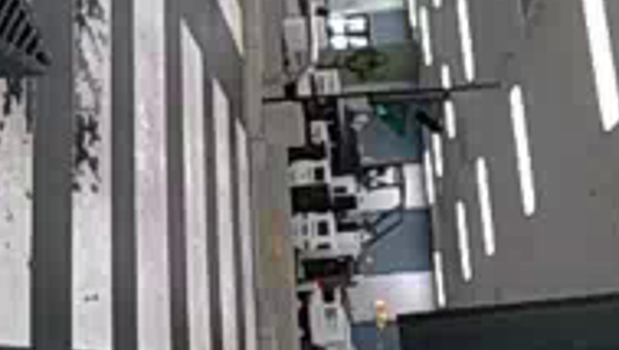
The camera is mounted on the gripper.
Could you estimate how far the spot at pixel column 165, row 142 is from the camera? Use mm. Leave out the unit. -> 4108
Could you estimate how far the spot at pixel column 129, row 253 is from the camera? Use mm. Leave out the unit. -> 3321
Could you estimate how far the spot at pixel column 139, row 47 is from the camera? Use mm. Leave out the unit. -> 3854
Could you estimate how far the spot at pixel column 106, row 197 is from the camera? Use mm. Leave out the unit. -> 3127
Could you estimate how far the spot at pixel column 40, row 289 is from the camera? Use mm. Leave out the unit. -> 2412
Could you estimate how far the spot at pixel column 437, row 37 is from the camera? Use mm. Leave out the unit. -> 6825
